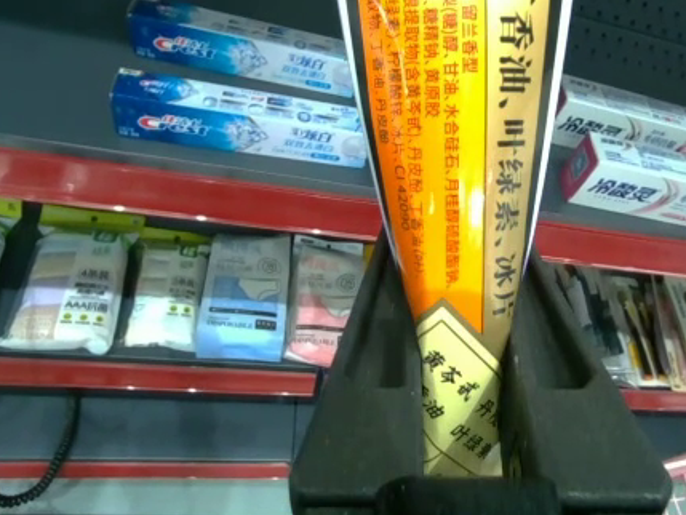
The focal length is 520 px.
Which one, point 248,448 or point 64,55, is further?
point 248,448

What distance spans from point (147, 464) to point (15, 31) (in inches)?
32.95

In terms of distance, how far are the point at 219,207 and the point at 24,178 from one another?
0.139 meters

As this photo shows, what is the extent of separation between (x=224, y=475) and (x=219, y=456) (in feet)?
0.190

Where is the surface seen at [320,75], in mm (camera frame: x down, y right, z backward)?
(-170, -19, -500)

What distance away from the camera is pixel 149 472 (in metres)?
1.080

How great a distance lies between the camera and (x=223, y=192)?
43.4 centimetres

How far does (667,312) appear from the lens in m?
0.958

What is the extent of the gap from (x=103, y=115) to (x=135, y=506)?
0.895m

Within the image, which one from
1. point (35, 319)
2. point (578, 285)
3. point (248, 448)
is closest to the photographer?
point (35, 319)

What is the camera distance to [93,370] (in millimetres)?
756

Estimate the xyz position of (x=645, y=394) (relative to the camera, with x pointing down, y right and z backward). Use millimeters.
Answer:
(244, 536, -881)

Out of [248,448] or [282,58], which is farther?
[248,448]

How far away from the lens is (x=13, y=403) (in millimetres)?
1076

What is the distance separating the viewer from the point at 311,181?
443 millimetres

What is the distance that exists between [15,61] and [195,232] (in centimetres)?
42.8

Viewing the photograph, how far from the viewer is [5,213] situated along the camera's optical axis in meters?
0.819

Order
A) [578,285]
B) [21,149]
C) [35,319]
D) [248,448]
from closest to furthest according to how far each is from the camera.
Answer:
[21,149] → [35,319] → [578,285] → [248,448]

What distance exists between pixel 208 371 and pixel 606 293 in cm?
71.4

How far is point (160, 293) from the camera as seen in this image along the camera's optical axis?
0.795m

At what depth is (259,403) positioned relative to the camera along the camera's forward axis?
1140mm

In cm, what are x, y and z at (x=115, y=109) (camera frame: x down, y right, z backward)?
(-11.2, -16.9, -42.1)

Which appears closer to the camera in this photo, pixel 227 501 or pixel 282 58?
pixel 282 58
